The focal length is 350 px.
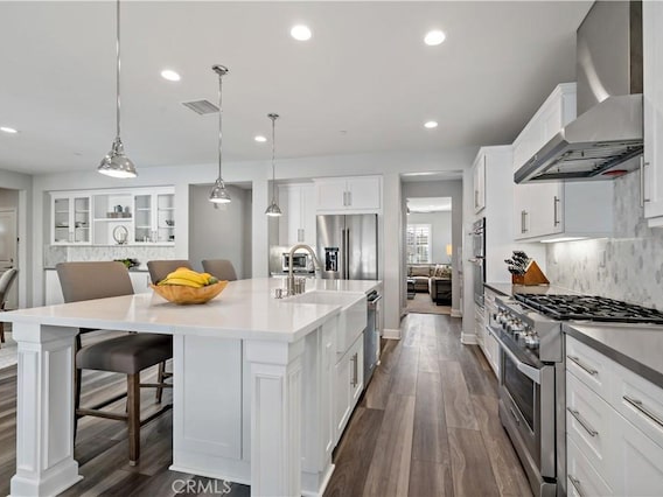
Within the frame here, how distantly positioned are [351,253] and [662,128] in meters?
3.97

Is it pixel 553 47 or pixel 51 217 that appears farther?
pixel 51 217

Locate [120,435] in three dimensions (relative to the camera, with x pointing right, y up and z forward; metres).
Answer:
(-1.35, -1.20, 2.27)

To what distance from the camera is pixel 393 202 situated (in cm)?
505

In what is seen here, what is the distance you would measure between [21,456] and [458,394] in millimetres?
2834

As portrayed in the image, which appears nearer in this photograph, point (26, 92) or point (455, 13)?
point (455, 13)

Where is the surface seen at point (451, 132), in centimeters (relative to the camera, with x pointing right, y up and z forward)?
(144, 140, 420)

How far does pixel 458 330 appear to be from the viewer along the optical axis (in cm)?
537

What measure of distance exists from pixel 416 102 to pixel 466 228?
2160 mm

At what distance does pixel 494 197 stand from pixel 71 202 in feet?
23.9

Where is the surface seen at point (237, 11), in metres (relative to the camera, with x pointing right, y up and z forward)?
(-0.55, 1.41, 2.08)

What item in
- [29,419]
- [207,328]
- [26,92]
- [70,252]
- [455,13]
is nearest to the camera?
[207,328]

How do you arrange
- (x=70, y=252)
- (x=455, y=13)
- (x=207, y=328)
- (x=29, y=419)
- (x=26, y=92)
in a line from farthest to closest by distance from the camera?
(x=70, y=252) > (x=26, y=92) > (x=455, y=13) > (x=29, y=419) > (x=207, y=328)

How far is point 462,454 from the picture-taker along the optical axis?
2064mm

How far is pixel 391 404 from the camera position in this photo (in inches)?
109

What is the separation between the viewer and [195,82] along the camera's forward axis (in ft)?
9.80

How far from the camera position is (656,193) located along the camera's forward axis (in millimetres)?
1339

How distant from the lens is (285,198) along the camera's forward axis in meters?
5.87

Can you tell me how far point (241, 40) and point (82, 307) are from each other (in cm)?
191

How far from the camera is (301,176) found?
5396mm

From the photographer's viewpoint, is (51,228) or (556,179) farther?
(51,228)

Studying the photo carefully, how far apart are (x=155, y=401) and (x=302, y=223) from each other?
3.55 metres

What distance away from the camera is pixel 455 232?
6.90 m
